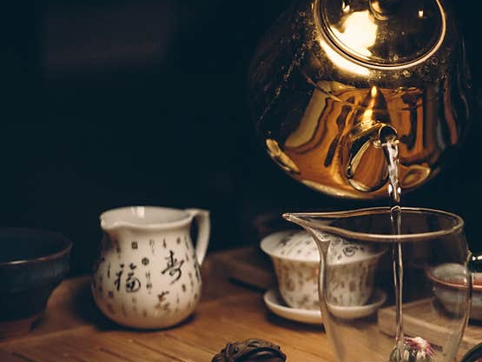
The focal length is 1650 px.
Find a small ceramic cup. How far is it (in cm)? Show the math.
Position in the image: (306, 270)
Edges: (260, 247), (373, 282)
Size in the image = √((373 − 260)² + (282 − 247)²) = 118 px
True size ≈ 7.6 cm
Distance from the camera = focal length × true size / size in the image = 1650 × 7.6 / 118 = 106.3 cm
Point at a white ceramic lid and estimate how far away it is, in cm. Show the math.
Position in the image: (310, 249)
Edges: (260, 244), (381, 253)
Size in the image = √((381 − 260)² + (253 − 244)²) = 121 px
True size ≈ 7.9 cm
Distance from the camera = focal length × true size / size in the image = 1650 × 7.9 / 121 = 107.7 cm
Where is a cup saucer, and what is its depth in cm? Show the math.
Position in the image: (316, 314)
Edges: (267, 308), (384, 303)
Size in the image = √((384 − 267)² + (308 − 303)²) = 117 px
True size ≈ 7.5 cm
Distance from the camera = focal length × true size / size in the image = 1650 × 7.5 / 117 = 105.8 cm
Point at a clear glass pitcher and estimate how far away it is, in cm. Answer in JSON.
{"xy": [422, 291], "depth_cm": 90.9}
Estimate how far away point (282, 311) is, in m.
1.07
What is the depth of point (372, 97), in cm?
99.4
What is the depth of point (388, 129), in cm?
99.8
